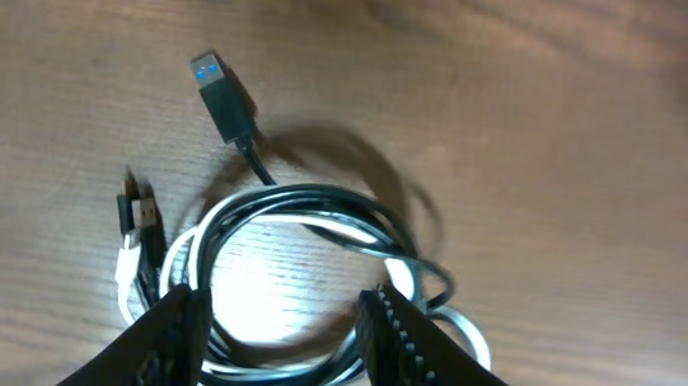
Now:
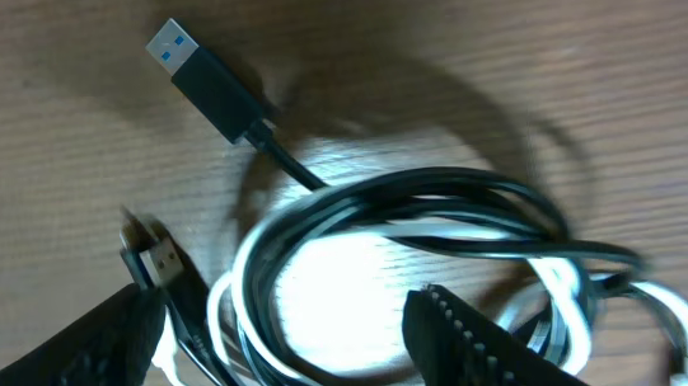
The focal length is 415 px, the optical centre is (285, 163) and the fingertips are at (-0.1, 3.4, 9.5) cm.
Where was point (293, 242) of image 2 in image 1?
[246, 215]
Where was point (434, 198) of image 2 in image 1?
[341, 211]
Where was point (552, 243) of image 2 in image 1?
[402, 251]
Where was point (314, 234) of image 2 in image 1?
[262, 212]
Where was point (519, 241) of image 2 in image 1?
[383, 246]
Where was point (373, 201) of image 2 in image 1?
[306, 198]
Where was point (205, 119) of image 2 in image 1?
[211, 123]
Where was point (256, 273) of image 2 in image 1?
[212, 233]
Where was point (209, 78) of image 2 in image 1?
[224, 97]
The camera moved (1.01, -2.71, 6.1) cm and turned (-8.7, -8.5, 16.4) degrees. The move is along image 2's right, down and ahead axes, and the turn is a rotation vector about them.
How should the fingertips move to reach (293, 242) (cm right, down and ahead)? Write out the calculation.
Match in image 1: (246, 215)
Lens distortion: small
Without the rotation = (246, 215) rotated by (8.7, 8.5, -16.4) degrees = (314, 152)
Shift in y = 152 - 242 = -90 px
Pixels from centre = 152 - 163 = -11 px
Depth = (focal length * move down - pixels from centre * move ahead) / shift = (415 * (-2.71) - (-11) * 6.1) / (-90) = (-1124.65 - (-67.1)) / (-90) = -1057.55 / (-90) = 11.8 cm
Right of the camera = (x - centre x) * depth / focal length = (293 - 285) * 11.8 / 415 = 0.2 cm
Down from the camera = (y - centre y) * depth / focal length = (242 - 163) * 11.8 / 415 = 2.2 cm
Offset = (right, down, depth) - fingertips = (0.2, 2.2, 11.8) - (-0.1, 3.4, 9.5) = (0.3, -1.2, 2.3) cm
Between the fingers? no
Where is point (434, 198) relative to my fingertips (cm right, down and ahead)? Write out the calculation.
Match in image 1: (341, 211)
Lens distortion: small
Without the rotation = (341, 211) rotated by (8.7, 8.5, -16.4) degrees = (407, 122)
Shift in y = 122 - 198 = -76 px
Pixels from centre = 122 - 163 = -41 px
Depth = (focal length * move down - pixels from centre * move ahead) / shift = (415 * (-2.71) - (-41) * 6.1) / (-76) = (-1124.65 - (-250.1)) / (-76) = -874.55 / (-76) = 11.5 cm
Right of the camera = (x - centre x) * depth / focal length = (434 - 285) * 11.5 / 415 = 4.1 cm
Down from the camera = (y - centre y) * depth / focal length = (198 - 163) * 11.5 / 415 = 1.0 cm
Offset = (right, down, depth) - fingertips = (4.1, 1.0, 11.5) - (-0.1, 3.4, 9.5) = (4.2, -2.4, 2.0) cm
Between the fingers? no
